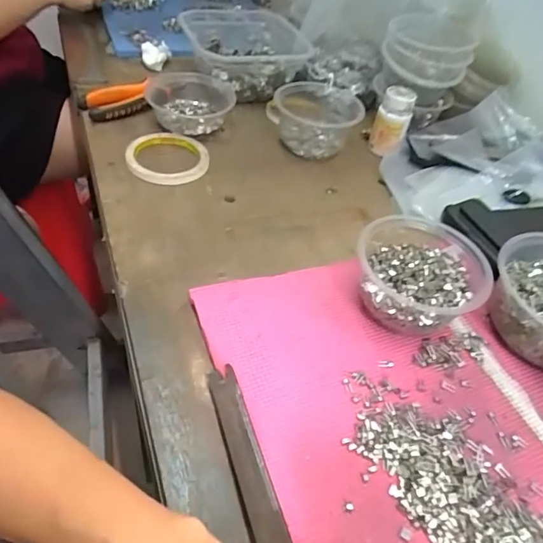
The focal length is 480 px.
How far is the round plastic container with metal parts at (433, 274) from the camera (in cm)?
43.6
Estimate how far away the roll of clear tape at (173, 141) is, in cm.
58.6
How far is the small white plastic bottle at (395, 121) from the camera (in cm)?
64.3
